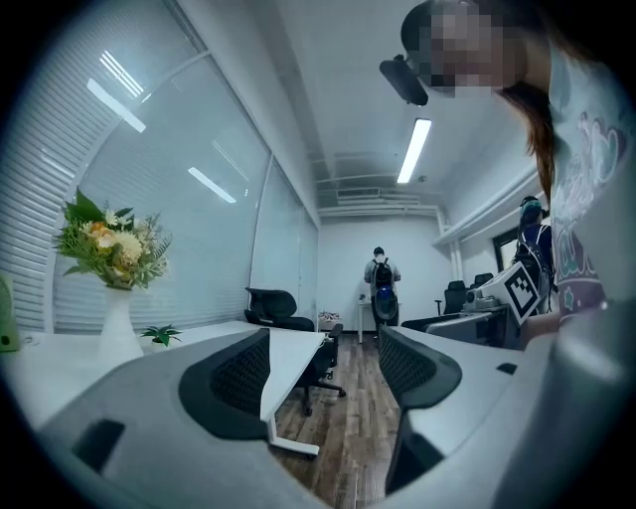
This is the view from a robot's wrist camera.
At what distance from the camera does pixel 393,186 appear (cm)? Around 299.5 cm.
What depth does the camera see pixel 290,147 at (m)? Around 1.737 m.
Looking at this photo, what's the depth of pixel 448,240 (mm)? Around 2600 mm.
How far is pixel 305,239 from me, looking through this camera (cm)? Around 241.0 cm.
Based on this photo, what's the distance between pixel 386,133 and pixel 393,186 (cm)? Around 129.5 cm.
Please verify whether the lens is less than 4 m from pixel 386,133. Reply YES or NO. YES.
